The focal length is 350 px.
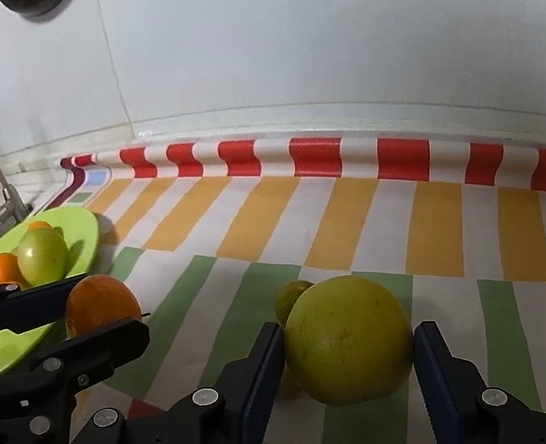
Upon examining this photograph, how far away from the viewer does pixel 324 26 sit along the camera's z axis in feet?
0.82

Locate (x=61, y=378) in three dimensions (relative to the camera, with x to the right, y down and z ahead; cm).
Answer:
(-7.4, 4.9, 9.4)

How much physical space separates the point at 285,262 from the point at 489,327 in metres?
0.14

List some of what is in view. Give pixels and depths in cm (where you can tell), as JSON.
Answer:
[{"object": "small green fruit", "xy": [289, 296]}, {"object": "orange", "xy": [101, 306], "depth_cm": 13.4}, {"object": "large yellow fruit", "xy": [348, 347], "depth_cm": 10.1}, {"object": "green plate", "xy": [83, 236], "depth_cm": 29.1}]

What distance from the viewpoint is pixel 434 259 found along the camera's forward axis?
20.6 centimetres

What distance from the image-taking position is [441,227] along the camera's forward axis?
0.23 meters

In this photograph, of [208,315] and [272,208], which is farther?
[272,208]

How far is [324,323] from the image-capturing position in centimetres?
10.7

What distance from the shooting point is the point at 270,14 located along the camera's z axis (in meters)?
0.26

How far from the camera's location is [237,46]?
285mm

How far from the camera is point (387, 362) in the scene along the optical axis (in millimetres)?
100

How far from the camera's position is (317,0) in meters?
0.24

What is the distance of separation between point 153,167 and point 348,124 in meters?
0.22

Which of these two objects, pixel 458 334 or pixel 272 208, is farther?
pixel 272 208

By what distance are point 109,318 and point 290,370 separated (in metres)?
0.08

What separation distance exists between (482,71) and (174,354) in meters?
0.30

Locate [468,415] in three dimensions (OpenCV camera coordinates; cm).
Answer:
(4.2, 4.4, 6.2)

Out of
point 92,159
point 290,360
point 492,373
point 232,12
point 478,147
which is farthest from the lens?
point 92,159
